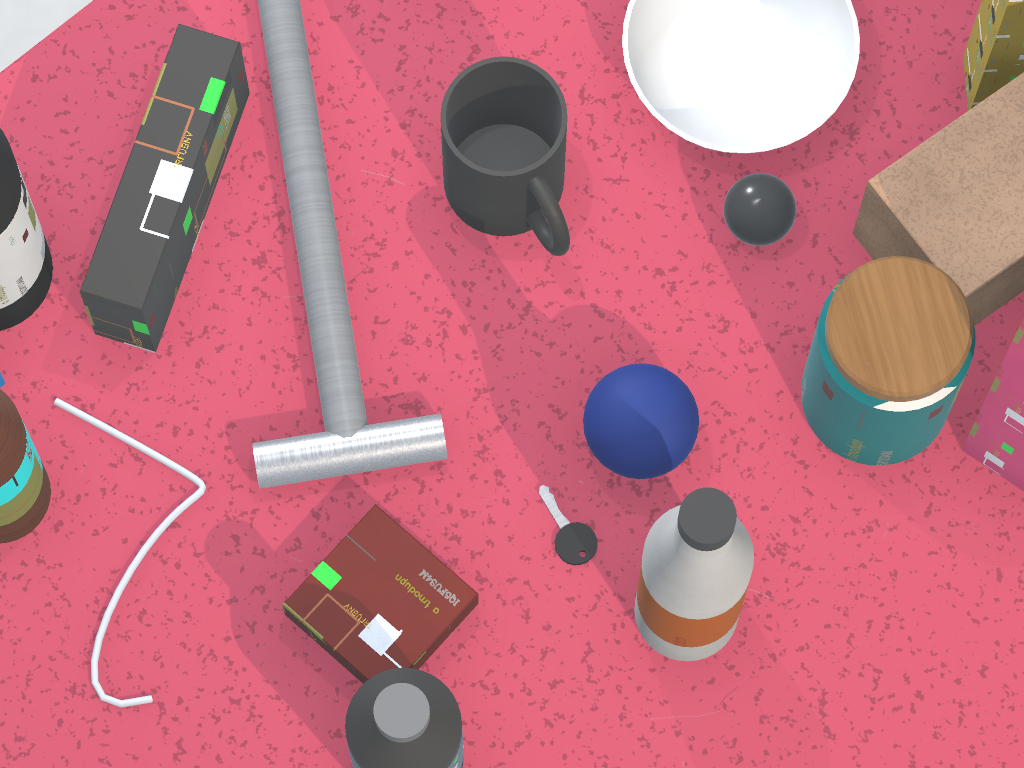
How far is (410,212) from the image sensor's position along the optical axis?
2229 millimetres

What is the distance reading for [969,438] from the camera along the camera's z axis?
2.161 m

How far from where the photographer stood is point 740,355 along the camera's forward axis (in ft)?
7.236

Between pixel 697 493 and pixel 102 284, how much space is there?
390 millimetres

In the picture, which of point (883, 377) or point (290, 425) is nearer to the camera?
point (883, 377)

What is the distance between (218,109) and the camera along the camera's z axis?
2163 mm

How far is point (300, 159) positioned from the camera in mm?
2211

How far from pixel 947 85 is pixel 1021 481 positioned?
0.823 ft

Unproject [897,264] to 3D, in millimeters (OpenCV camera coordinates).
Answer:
(212, -66, 2068)

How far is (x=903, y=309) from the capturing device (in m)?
2.061

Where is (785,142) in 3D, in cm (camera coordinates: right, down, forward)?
(16.0, -14.1, 219.9)

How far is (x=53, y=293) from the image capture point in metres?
2.214

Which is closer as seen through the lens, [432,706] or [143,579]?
[432,706]

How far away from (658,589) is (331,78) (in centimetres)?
41.6

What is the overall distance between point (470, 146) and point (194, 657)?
0.346 meters

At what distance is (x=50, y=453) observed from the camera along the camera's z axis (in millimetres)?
2188
